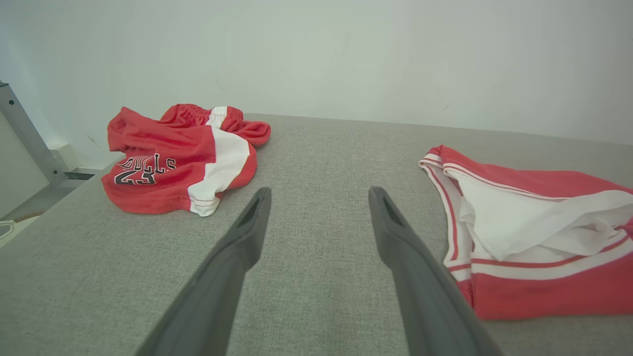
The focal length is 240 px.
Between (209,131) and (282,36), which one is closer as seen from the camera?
(209,131)

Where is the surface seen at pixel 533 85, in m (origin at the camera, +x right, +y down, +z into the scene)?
(0.527, -0.249, 0.554)

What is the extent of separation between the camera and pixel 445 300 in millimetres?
61

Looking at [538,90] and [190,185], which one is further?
[538,90]

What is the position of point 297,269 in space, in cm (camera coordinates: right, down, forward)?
(-1.5, 6.8, 19.8)

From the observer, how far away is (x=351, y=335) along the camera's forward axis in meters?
0.165

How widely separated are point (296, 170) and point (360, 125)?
0.192 m

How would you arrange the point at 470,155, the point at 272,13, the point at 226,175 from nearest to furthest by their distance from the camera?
the point at 226,175
the point at 470,155
the point at 272,13

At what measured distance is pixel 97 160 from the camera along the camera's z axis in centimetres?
77.1

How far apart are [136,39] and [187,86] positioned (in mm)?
153

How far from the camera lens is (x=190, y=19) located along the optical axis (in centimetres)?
53.6

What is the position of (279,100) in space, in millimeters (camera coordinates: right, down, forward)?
(-95, -230, 624)

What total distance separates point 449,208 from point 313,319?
0.178 metres

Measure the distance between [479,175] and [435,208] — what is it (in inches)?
2.71

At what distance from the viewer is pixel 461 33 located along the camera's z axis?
0.512m

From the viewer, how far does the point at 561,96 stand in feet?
1.838

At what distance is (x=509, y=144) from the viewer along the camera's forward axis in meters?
0.388

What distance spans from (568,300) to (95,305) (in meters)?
0.361

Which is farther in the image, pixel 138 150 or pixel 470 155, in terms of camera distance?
pixel 470 155

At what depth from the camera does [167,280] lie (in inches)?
7.53

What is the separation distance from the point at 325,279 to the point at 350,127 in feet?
0.969

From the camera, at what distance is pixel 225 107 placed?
0.321 m

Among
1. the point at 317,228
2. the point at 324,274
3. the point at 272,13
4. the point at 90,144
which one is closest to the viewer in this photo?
the point at 324,274
